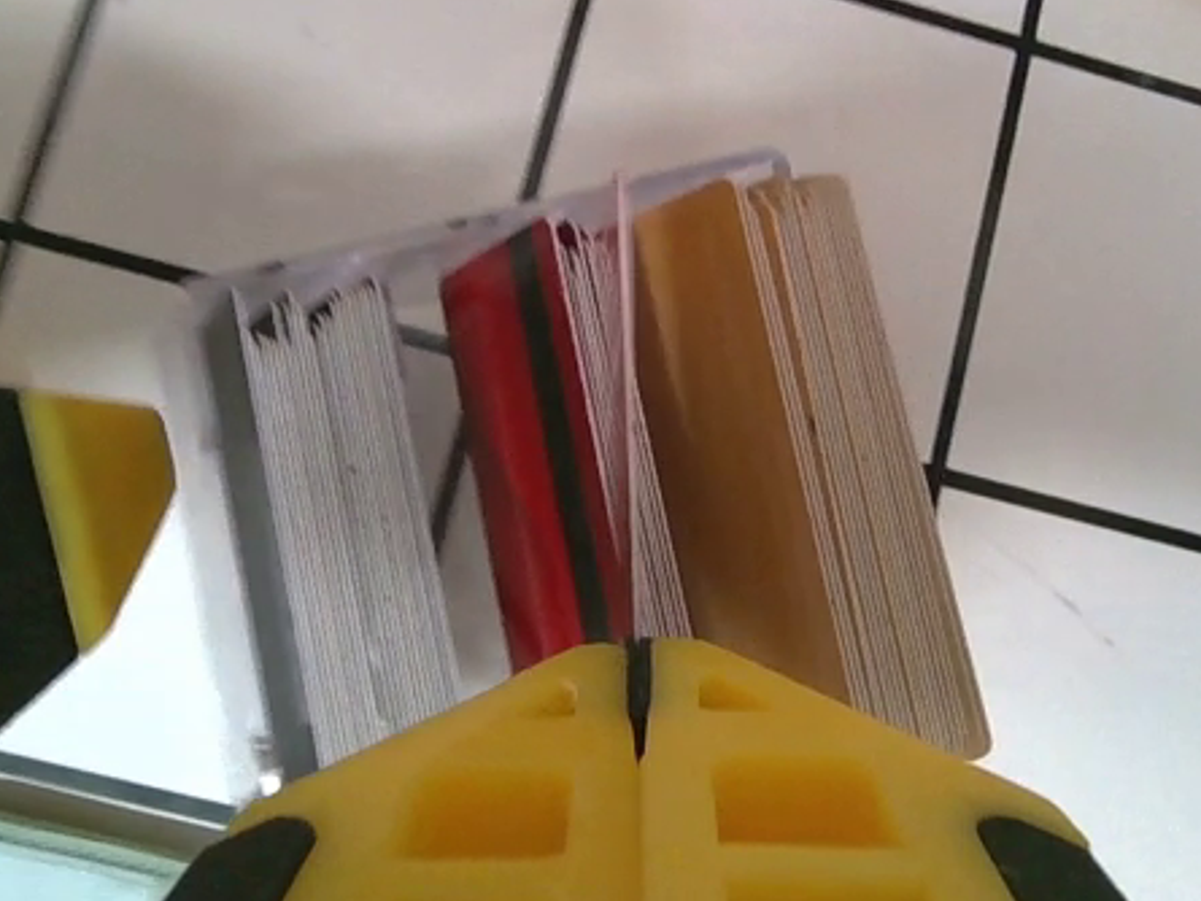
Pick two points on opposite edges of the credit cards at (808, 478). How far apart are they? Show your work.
True size ≈ 3.8 cm
Edges: (667, 514), (913, 452)
Size in the image = √((913 - 667)² + (514 - 452)²) = 254 px
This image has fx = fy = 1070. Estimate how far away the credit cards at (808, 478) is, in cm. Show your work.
Depth = focal length · true size / size in the image = 1070 · 3.8 / 254 = 16.0 cm
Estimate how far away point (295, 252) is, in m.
0.22
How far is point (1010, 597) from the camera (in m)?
0.23
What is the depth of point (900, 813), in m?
0.06
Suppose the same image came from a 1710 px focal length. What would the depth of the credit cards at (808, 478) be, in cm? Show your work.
Depth = focal length · true size / size in the image = 1710 · 3.8 / 254 = 25.6 cm
